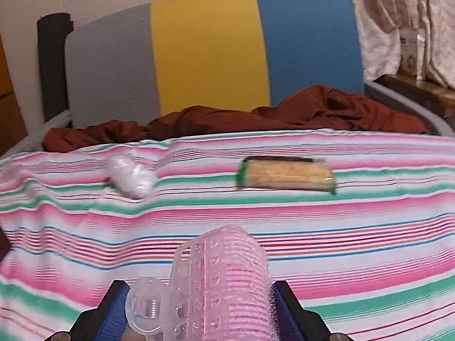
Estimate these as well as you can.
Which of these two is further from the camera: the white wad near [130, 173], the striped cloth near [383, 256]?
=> the white wad
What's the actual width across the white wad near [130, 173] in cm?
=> 4.0 cm
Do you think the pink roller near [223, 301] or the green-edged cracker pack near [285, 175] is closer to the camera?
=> the pink roller
